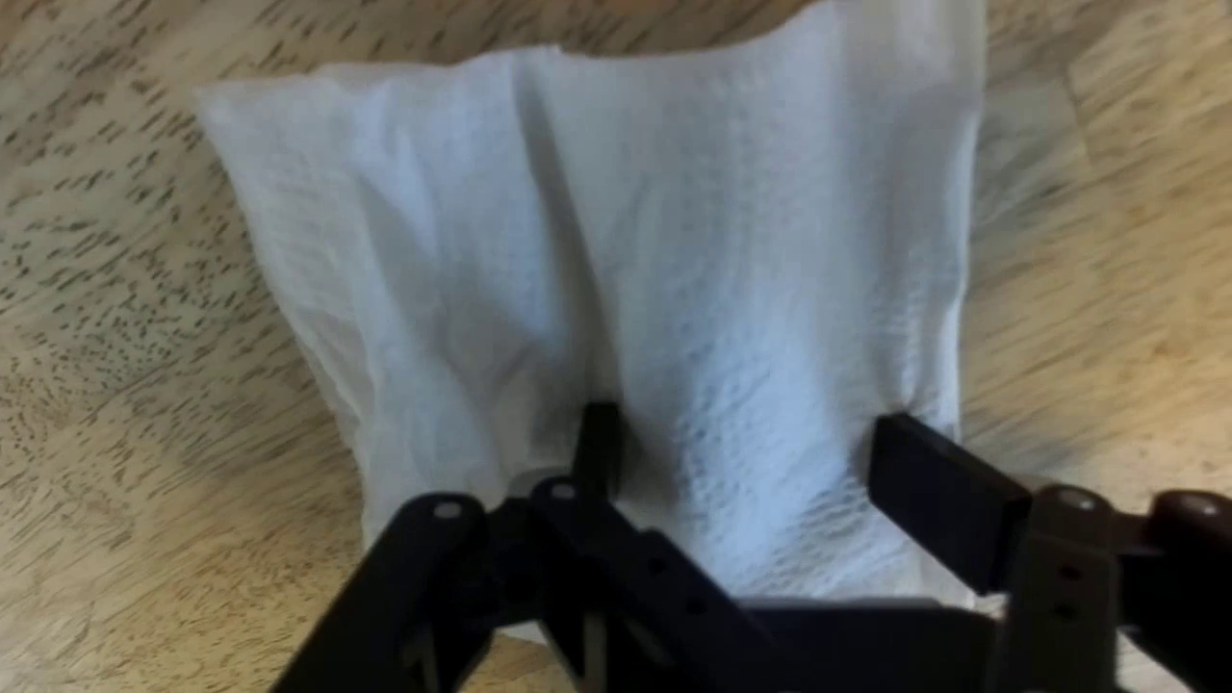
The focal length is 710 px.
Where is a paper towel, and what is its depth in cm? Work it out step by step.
Location: (566, 229)
Edges: (273, 294), (959, 298)
Apparent size = sqrt((959 - 273)**2 + (298 - 294)**2) = 686 px
Actual size ~ 14.1 cm
Distance from the camera = focal length * actual size / apparent size = 710 * 14.1 / 686 = 14.6 cm
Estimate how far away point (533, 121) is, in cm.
13.0
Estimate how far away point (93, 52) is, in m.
0.135
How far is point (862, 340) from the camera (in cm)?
14.6
